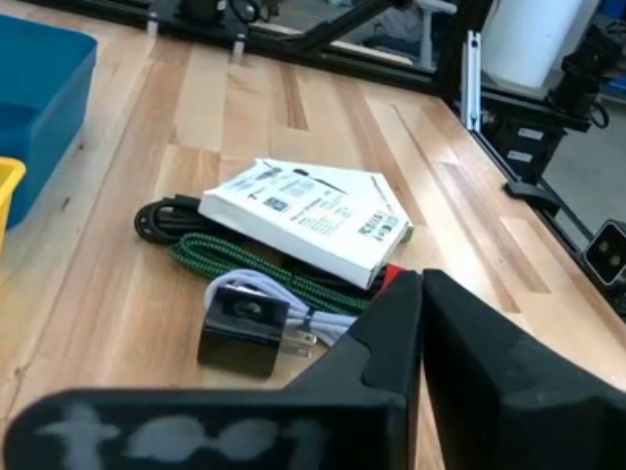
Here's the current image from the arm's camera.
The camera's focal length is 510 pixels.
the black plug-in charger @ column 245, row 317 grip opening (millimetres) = 37
